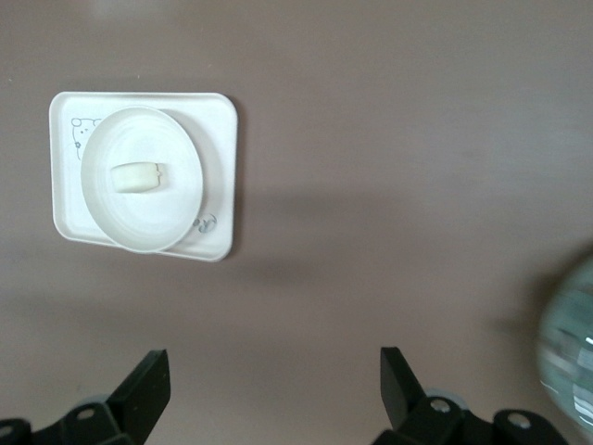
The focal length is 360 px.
Question: does the pot at column 569, row 352 sit further than 19 cm away from the lens
Answer: yes

Question: Answer this for the image: the plate at column 139, row 221 closer to the camera than the spot at column 300, row 206?
Answer: no

Question: How far do you reckon the pot at column 569, row 352 is from the plate at column 139, row 221? In centimetres, please. Round it.
Answer: 53 cm

Question: Of the spot at column 554, row 240 and the spot at column 89, row 147, which is a longer way from the camera?
Answer: the spot at column 89, row 147

Question: Checking: how far is the spot at column 576, row 27 from my camera right now? In centimetres, please. Round it.
Answer: 35 cm

